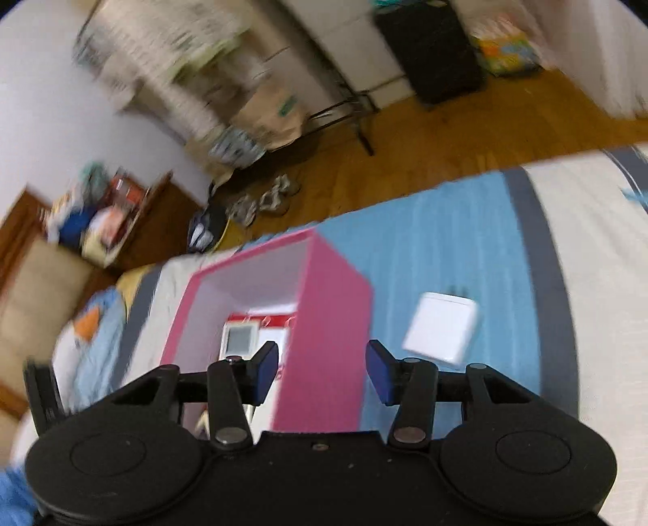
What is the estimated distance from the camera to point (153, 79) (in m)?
0.90

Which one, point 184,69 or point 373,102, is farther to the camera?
point 373,102

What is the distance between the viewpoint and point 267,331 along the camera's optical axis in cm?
34.7

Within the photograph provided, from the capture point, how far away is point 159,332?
60.7 centimetres

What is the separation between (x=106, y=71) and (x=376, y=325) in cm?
181.2

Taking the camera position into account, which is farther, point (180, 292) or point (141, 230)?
point (141, 230)

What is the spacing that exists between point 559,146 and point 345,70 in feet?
3.48

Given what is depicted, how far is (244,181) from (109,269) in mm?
1076

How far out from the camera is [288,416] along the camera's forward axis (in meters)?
0.18

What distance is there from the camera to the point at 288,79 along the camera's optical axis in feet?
4.59

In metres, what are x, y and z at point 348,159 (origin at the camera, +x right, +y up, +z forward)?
(0.141, 0.587, 1.342)

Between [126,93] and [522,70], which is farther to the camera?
[126,93]

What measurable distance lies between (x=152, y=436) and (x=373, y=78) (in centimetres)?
167.4

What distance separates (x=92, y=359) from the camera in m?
0.69

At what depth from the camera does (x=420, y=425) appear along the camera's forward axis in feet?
0.20

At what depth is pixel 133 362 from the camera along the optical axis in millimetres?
623

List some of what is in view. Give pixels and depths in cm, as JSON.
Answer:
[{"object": "wooden cabinet", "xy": [159, 226], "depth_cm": 109.3}, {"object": "white charger", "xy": [442, 326], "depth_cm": 22.9}]

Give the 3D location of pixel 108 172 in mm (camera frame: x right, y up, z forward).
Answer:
(-1050, 555, 1170)
